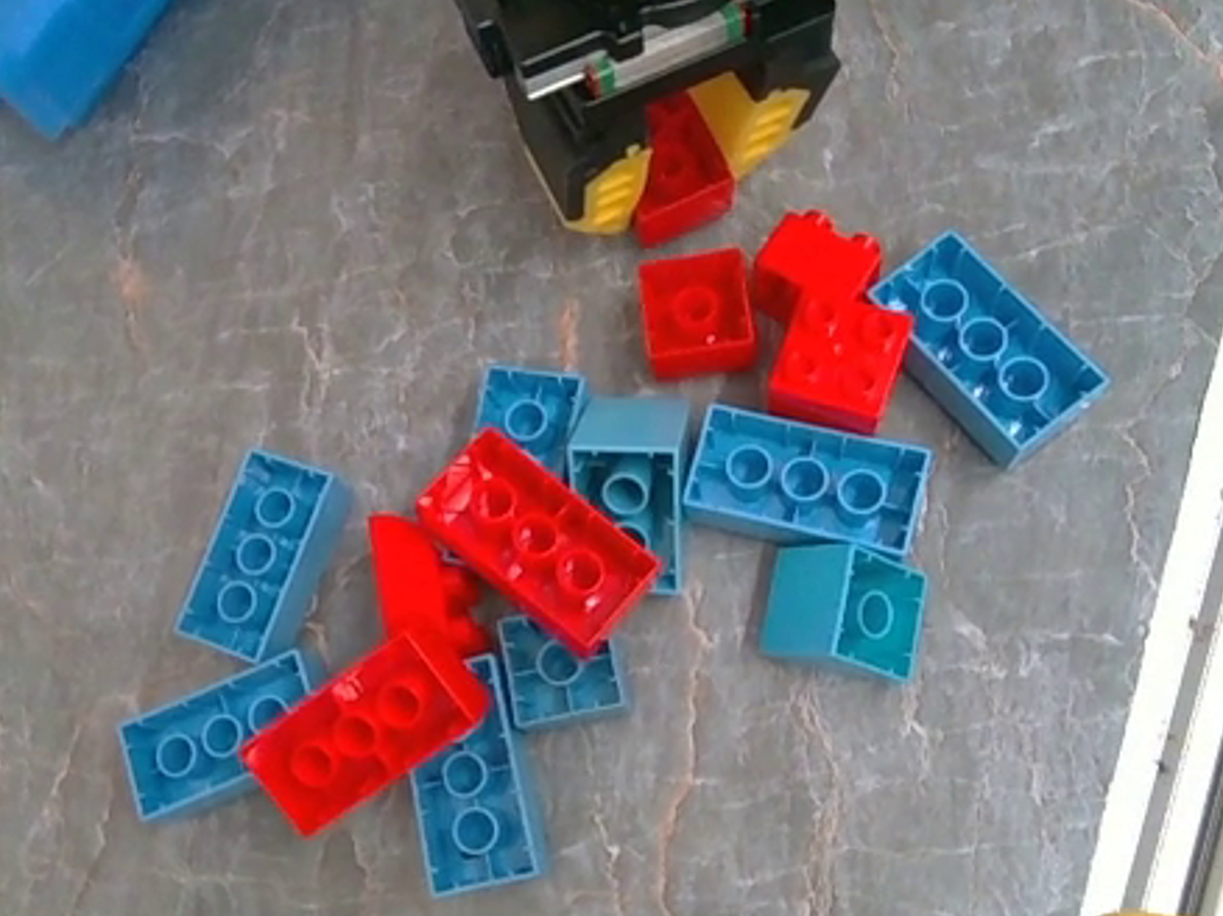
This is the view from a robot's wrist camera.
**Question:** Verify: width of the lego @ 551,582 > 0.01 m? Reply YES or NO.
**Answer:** YES

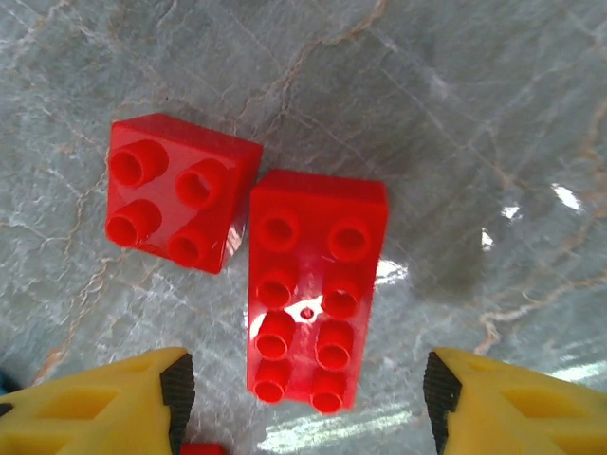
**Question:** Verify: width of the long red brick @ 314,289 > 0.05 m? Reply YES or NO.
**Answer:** NO

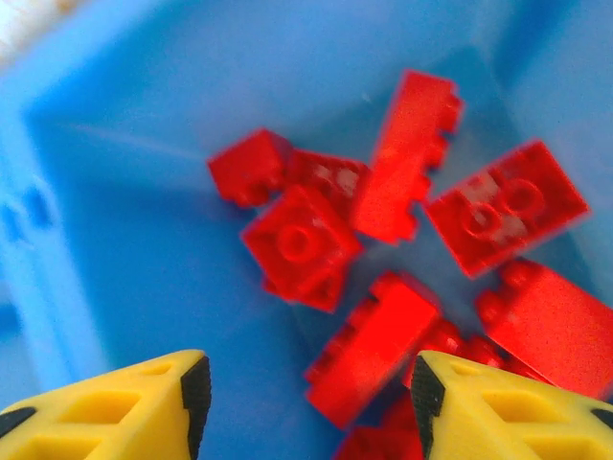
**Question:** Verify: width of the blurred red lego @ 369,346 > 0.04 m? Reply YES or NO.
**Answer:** NO

